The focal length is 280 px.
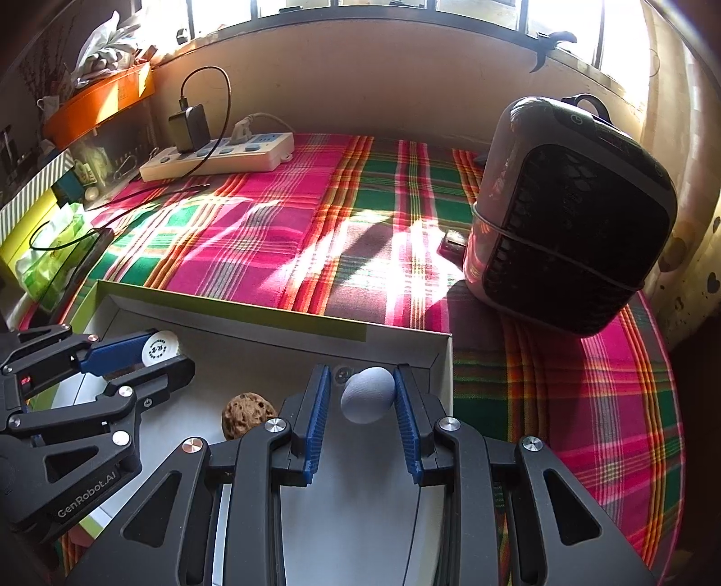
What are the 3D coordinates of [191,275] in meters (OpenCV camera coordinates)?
(-0.128, -0.021, 0.184)

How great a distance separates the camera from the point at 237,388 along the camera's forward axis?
0.437ft

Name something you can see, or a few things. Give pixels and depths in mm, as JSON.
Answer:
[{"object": "egg", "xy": [367, 395], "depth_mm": 103}]

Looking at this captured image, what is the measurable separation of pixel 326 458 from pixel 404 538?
2.13 inches

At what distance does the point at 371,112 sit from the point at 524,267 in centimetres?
36.2

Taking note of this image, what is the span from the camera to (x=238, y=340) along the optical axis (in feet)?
0.492

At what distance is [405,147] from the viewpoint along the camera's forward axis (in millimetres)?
332

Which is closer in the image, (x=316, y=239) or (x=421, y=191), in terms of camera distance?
(x=316, y=239)

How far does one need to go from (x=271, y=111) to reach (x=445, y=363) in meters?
0.469

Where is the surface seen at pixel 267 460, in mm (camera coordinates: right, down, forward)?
(-24, 42, 63)

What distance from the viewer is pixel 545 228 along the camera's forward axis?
0.107 m

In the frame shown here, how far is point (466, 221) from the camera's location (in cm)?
23.0

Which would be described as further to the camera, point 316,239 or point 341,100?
point 341,100

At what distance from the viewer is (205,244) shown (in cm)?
20.5

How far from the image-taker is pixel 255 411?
0.102 meters

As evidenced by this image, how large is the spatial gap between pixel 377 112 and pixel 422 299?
13.40 inches

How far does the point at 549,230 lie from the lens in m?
0.106

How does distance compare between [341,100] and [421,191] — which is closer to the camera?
[421,191]
